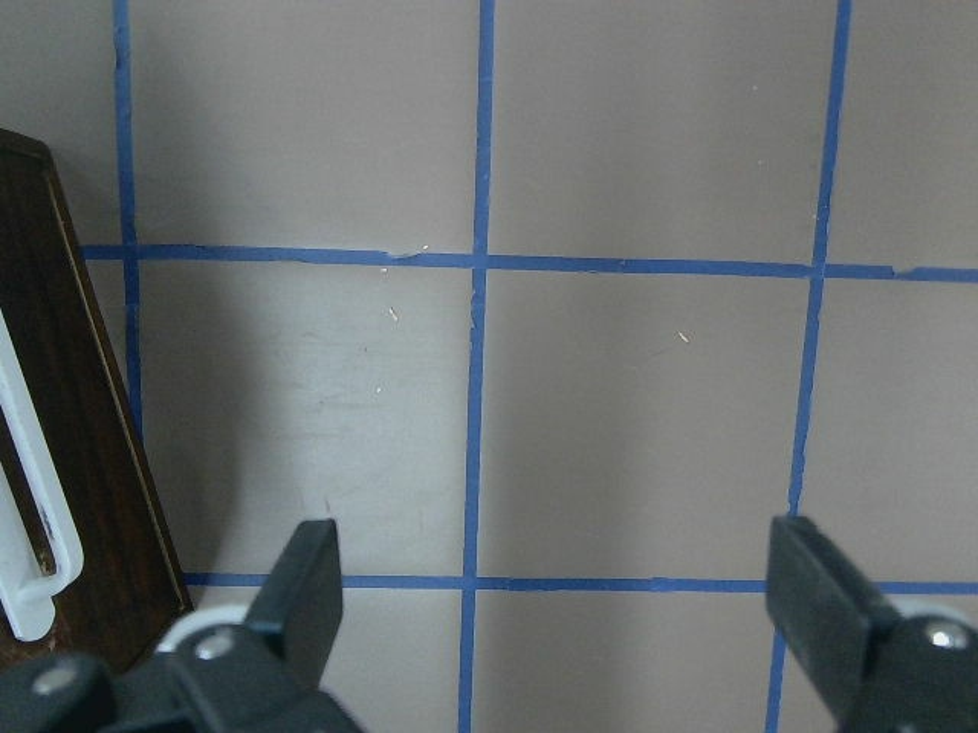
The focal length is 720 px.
In the gripper frame, what is the left/right and up/down move toward the handle?
240 millimeters to the left, 105 millimeters down
